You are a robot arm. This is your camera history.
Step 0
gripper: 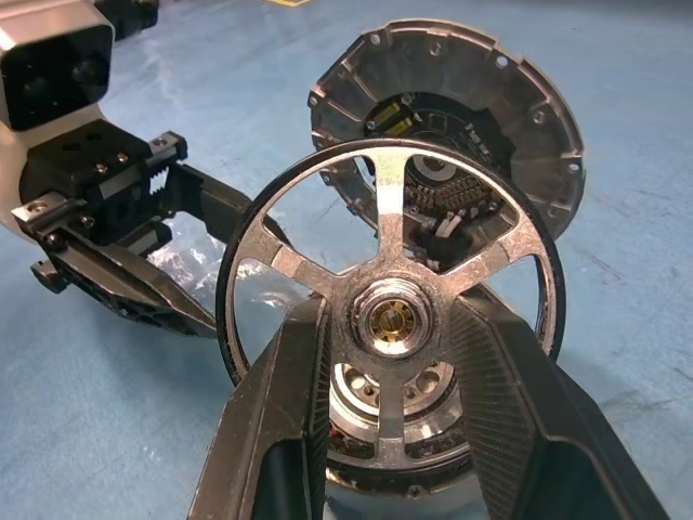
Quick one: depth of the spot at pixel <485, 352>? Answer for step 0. About 7.6 cm.
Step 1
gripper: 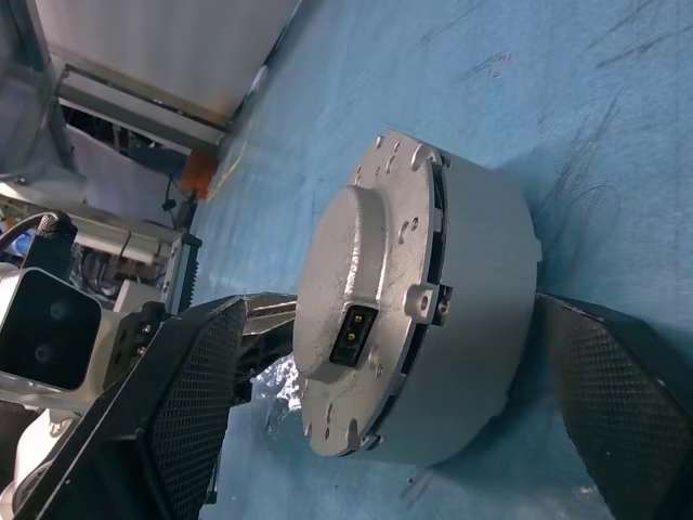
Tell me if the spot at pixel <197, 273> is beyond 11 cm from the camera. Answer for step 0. Yes.
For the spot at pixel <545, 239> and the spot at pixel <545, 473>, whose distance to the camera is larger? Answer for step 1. It's the spot at pixel <545, 239>.
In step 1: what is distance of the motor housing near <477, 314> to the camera Roughly 9.0 cm.
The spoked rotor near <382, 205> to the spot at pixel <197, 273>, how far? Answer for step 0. Around 18.7 cm.
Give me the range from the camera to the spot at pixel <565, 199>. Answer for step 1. Somewhere near 11.9 cm.
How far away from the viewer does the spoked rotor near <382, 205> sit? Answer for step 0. 9.8 cm, roughly.
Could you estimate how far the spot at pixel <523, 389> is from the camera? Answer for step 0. 6.4 cm from the camera.
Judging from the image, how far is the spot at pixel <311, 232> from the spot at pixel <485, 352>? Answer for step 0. About 19.5 cm.
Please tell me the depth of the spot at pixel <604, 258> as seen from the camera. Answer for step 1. The depth is 10.4 cm.
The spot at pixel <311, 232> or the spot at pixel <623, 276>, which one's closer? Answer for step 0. The spot at pixel <623, 276> is closer.
